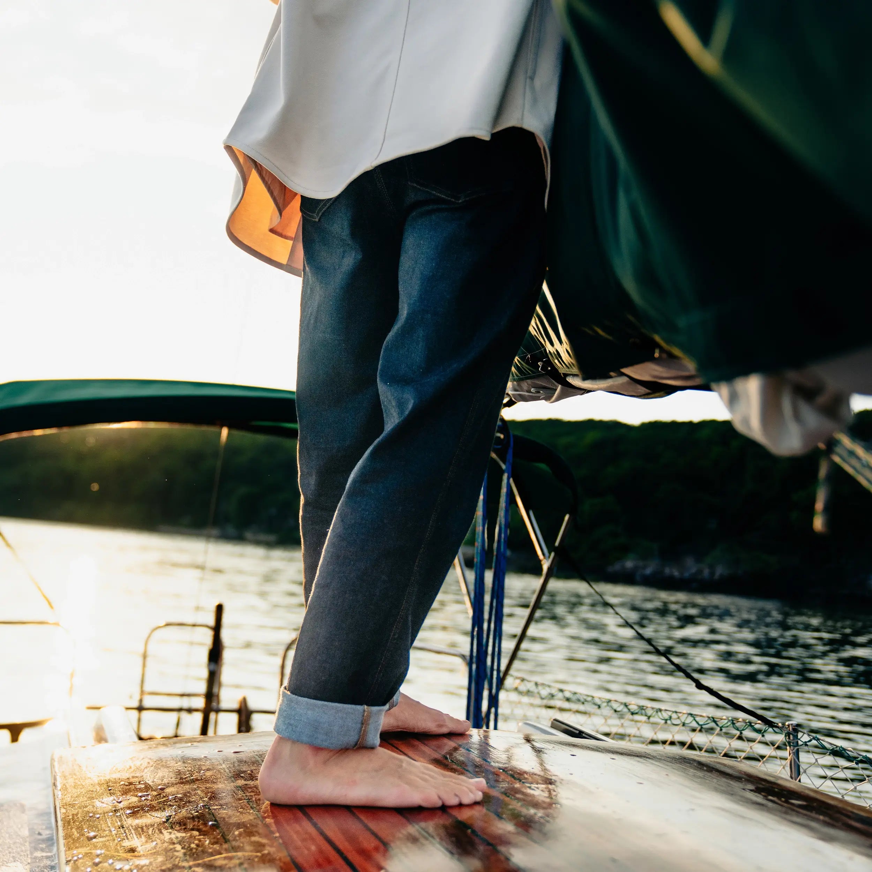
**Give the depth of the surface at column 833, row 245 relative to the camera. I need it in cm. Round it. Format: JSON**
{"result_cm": 95}

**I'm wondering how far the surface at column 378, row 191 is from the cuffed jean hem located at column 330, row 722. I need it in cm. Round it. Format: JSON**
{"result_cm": 63}

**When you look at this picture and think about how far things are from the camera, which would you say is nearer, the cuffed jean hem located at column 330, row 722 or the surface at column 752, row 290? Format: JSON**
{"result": "surface at column 752, row 290"}

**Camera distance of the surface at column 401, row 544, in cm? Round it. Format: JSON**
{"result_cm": 134}

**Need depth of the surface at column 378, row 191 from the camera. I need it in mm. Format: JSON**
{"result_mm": 1413}

